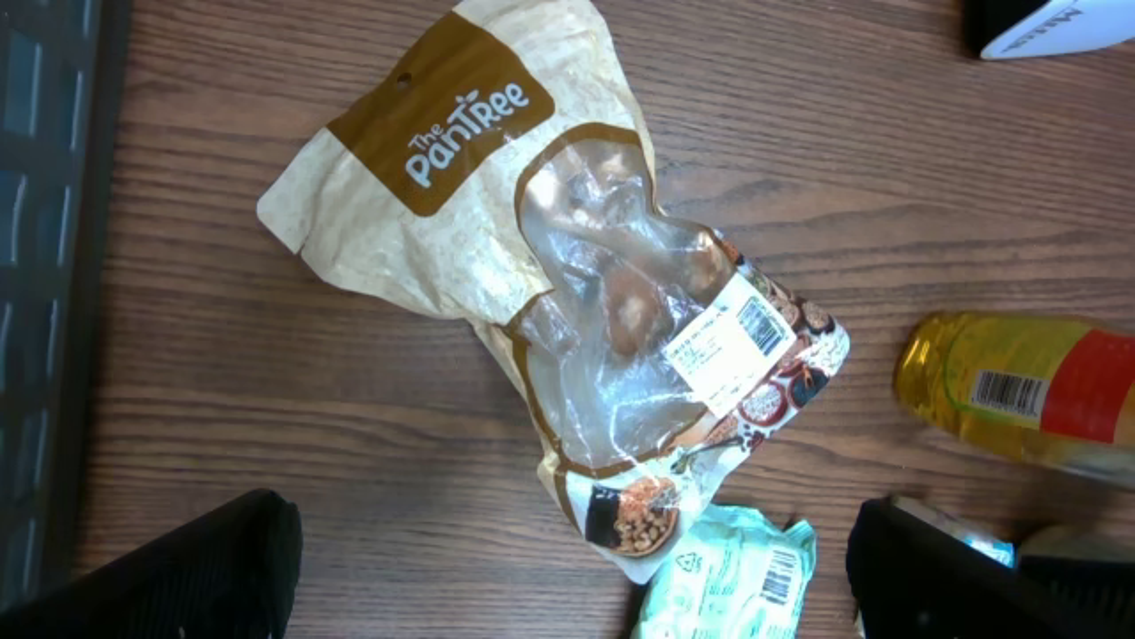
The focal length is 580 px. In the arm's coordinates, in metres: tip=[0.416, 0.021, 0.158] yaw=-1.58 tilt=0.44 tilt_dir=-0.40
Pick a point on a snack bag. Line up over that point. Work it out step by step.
Snack bag: at (463, 205)
Where the gripper would land: (502, 377)
Gap right in the image ≈ -0.018 m
Gap up in the image ≈ 0.068 m
Image right, in the arm's axes = (cos(yaw), sin(yaw)) = (cos(-1.58), sin(-1.58)) = (-0.009, -1.000)
Image up, in the arm's axes = (-sin(yaw), cos(yaw)) = (1.000, -0.009)
Move = gap right × image right + gap up × image up = -0.018 × (-0.009, -1.000) + 0.068 × (1.000, -0.009) = (0.068, 0.017) m
Goal = tip + move = (0.416, 0.021) + (0.068, 0.017) = (0.484, 0.038) m
Distance to move = √(0.068² + 0.017²) = 0.070 m
Lined up before moving (within 0.02 m)? 0.070 ≥ 0.02, so no
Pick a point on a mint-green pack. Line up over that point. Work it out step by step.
Mint-green pack: at (731, 579)
Where the gripper would land: (502, 377)
Gap right in the image ≈ 0.102 m
Gap up in the image ≈ -0.090 m
Image right, in the arm's axes = (cos(yaw), sin(yaw)) = (cos(-1.58), sin(-1.58)) = (-0.009, -1.000)
Image up, in the arm's axes = (-sin(yaw), cos(yaw)) = (1.000, -0.009)
Move = gap right × image right + gap up × image up = 0.102 × (-0.009, -1.000) + (-0.090) × (1.000, -0.009) = (-0.091, -0.101) m
Goal = tip + move = (0.416, 0.021) + (-0.091, -0.101) = (0.325, -0.080) m
Distance to move = √((-0.091)² + (-0.101)²) = 0.136 m
Lined up before moving (within 0.02 m)? 0.136 ≥ 0.02, so no
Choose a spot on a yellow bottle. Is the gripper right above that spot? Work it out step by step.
Yellow bottle: at (1018, 380)
Where the gripper would land: (502, 377)
Gap right in the image ≈ 0.201 m
Gap up in the image ≈ 0.005 m
Image right, in the arm's axes = (cos(yaw), sin(yaw)) = (cos(-1.58), sin(-1.58)) = (-0.009, -1.000)
Image up, in the arm's axes = (-sin(yaw), cos(yaw)) = (1.000, -0.009)
Move = gap right × image right + gap up × image up = 0.201 × (-0.009, -1.000) + 0.005 × (1.000, -0.009) = (0.003, -0.201) m
Goal = tip + move = (0.416, 0.021) + (0.003, -0.201) = (0.419, -0.180) m
Distance to move = √(0.003² + (-0.201)²) = 0.201 m
Lined up (within 0.02 m)? 0.201 ≥ 0.02, so no
